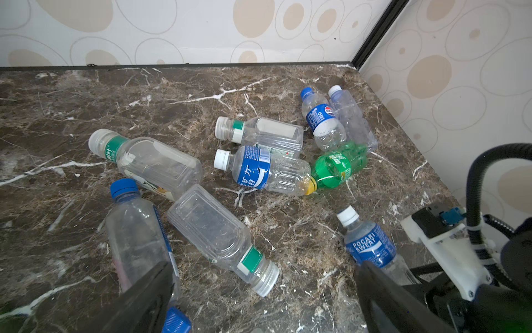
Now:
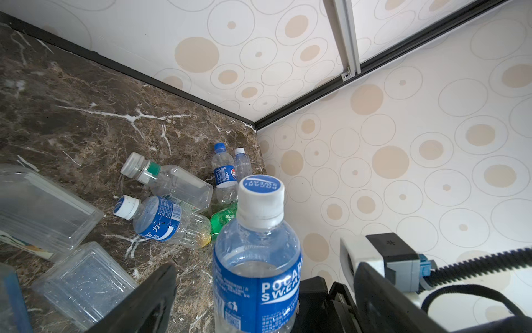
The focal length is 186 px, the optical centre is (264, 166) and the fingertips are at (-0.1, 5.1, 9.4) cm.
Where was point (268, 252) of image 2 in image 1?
out of view
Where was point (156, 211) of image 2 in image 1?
[243, 155]
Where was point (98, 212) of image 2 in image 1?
[196, 161]
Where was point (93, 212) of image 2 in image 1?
[191, 160]
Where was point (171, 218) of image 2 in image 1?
[259, 160]
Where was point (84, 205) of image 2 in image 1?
[182, 155]
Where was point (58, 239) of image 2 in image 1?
[171, 180]
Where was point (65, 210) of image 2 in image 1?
[169, 158]
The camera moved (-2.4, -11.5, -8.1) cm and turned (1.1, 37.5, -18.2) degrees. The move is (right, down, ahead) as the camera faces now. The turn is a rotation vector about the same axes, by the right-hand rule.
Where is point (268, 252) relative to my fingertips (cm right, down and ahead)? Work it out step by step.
In image 1: out of view, so can't triangulate
Depth by eye ≈ 11.4 cm
Right of the camera ≈ 0.3 cm
Down from the camera ≈ 4.9 cm
Offset = (right, down, depth) − fingertips = (0.3, 4.9, 11.4) − (-0.1, 5.1, 9.4) = (0.4, -0.2, 2.0) cm
Between the fingers? no
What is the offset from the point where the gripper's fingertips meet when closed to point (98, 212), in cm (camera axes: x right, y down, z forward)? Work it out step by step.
In image 1: (196, 161)
Lens distortion: small
Without the rotation = (196, 161) rotated by (-1.1, -37.5, 18.2) degrees = (-14, 97)
Disparity in y = 97 − 212 = -115 px
Pixels from centre = 97 − 166 = -69 px
Depth = (focal length × move down − pixels from centre × move ahead) / disparity = (186 × (-11.5) − (-69) × (-8.1)) / (-115) = (-2139 − 558.9) / (-115) = -2697.9 / (-115) = 23.5 cm
Right of the camera ≈ -20.9 cm
Down from the camera ≈ 5.3 cm
Offset = (right, down, depth) − fingertips = (-20.9, 5.3, 23.5) − (-0.1, 5.1, 9.4) = (-20.8, 0.2, 14.1) cm
Between the fingers? no
